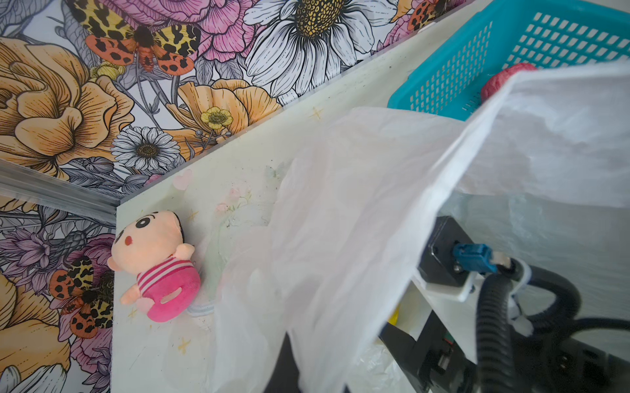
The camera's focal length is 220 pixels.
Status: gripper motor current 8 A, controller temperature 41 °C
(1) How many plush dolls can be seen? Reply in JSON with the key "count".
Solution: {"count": 1}
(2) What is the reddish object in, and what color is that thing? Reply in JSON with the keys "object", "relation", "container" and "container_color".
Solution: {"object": "reddish object", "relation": "in", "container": "basket", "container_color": "teal"}
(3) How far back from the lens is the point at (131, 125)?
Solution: 43.3 cm
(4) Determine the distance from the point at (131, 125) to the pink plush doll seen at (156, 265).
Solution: 26.3 cm
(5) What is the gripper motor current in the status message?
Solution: 8 A
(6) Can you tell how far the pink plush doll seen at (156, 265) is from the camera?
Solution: 36.7 cm
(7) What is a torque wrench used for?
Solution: It is used to tighten a bolt or nut to a set amount of torque.
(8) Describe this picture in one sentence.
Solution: A white sheet of thin material hangs in front of the camera over a pale table that holds a plush doll and a teal basket, with a floral pattern behind it.
